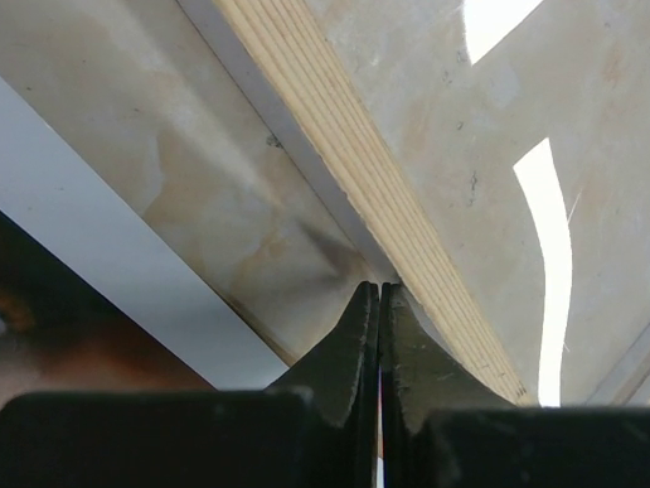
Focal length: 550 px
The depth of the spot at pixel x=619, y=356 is 26 centimetres.
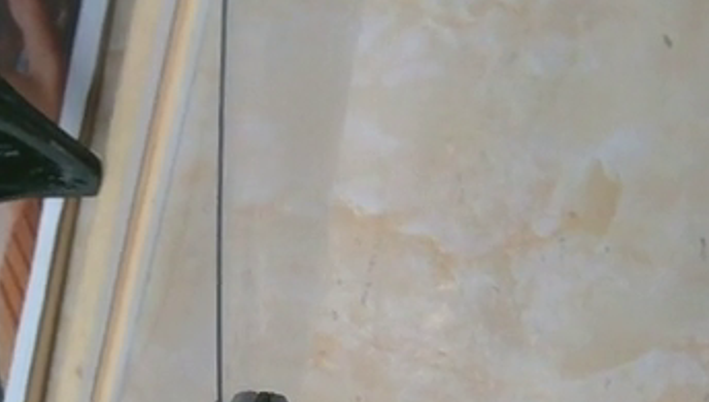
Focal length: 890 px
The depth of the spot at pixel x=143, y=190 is 36 centimetres.
